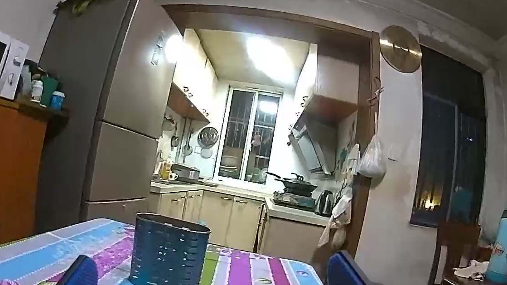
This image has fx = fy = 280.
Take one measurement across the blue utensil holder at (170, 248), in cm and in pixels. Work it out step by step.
Physical size ~ 14.2 cm
Opposite edges: (133, 248), (203, 262)
Apparent size = sqrt((203 - 133)**2 + (262 - 248)**2) = 71 px
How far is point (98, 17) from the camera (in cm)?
114.4
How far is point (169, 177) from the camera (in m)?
3.33
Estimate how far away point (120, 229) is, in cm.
89.2
